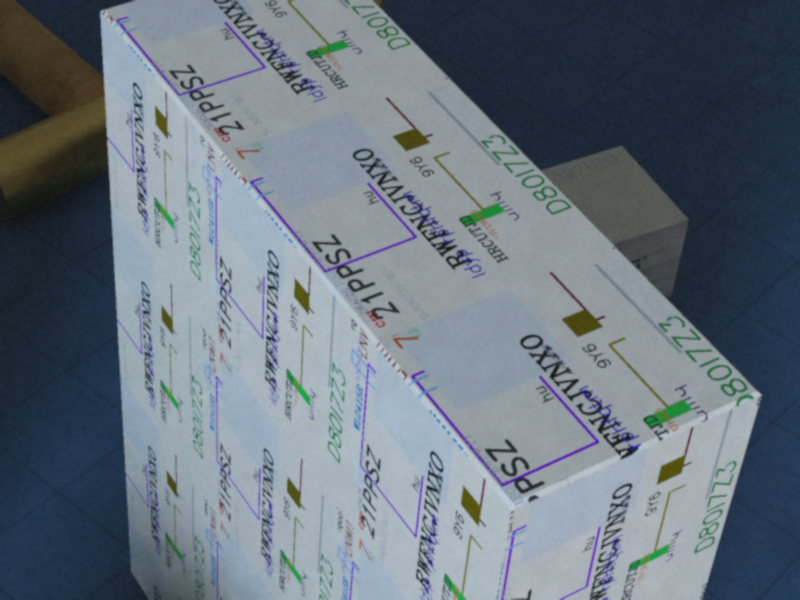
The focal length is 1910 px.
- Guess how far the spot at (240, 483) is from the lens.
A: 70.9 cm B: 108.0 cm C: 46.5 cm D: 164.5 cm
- C
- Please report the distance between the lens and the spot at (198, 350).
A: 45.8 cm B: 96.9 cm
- A
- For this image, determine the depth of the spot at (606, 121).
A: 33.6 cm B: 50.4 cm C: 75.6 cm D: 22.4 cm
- C
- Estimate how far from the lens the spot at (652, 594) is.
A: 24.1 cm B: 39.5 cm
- B
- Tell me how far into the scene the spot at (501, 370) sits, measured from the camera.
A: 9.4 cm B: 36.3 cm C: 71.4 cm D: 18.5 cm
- B
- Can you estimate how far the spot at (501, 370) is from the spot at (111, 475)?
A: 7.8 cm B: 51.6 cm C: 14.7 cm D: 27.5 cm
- D
